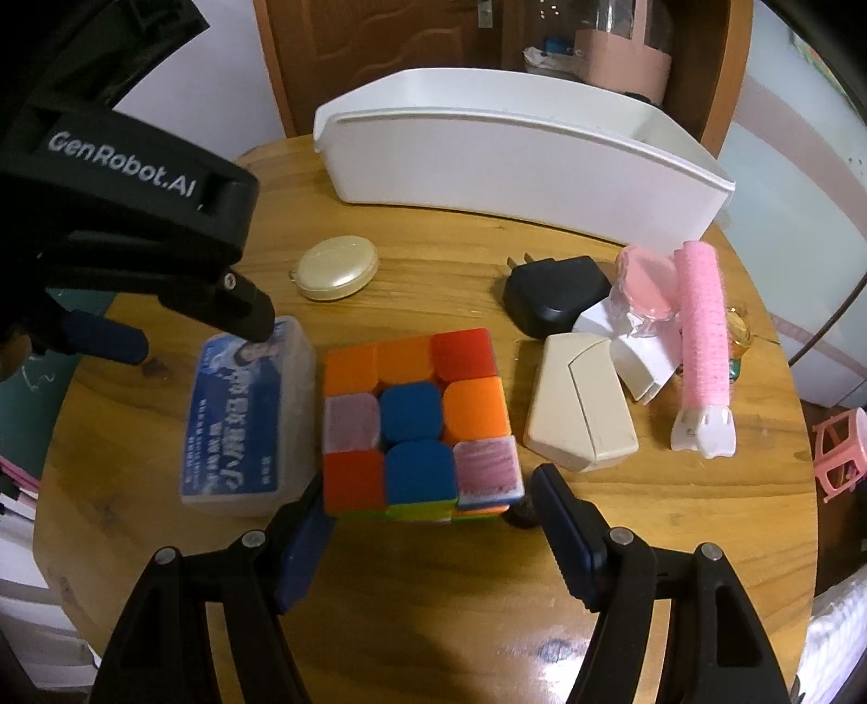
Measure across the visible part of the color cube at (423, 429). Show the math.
Real size: about 5.2 cm
Edges: (323, 444), (507, 418)
Size in the image = sqrt((507 - 323)^2 + (444 - 418)^2) = 186 px
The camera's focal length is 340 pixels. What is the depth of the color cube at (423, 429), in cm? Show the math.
Depth = focal length * real size / size in the image = 340 * 5.2 / 186 = 9.5 cm
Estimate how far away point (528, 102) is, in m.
0.277
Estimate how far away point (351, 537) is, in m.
0.125
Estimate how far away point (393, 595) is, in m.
0.113
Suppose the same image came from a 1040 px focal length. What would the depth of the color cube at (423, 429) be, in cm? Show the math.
Depth = focal length * real size / size in the image = 1040 * 5.2 / 186 = 29.1 cm
